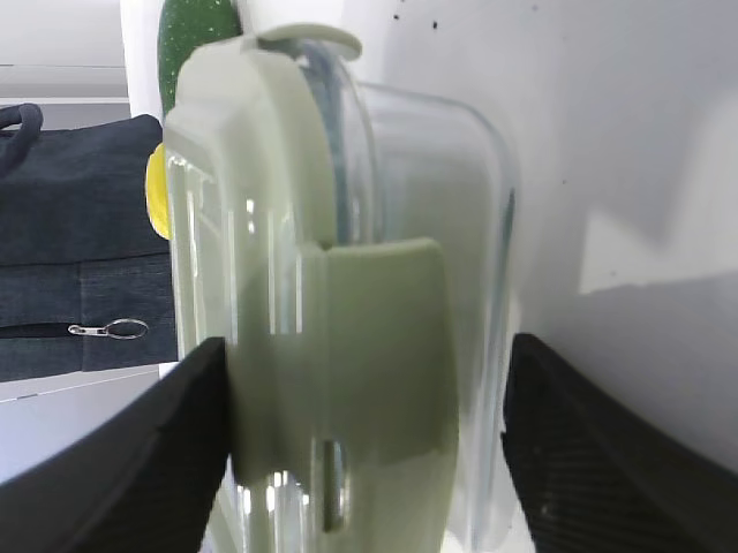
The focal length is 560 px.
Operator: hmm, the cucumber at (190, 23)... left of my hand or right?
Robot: left
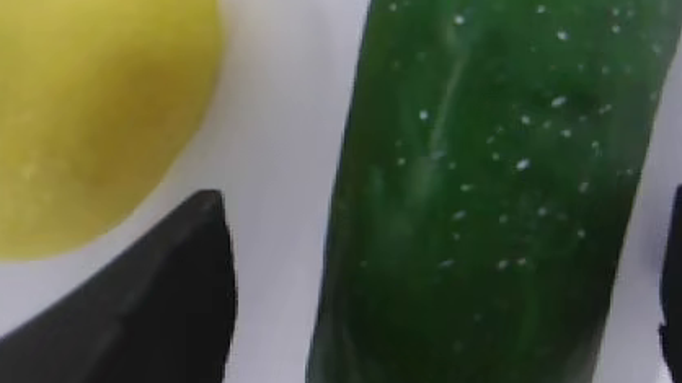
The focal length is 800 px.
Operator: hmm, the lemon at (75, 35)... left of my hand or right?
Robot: left
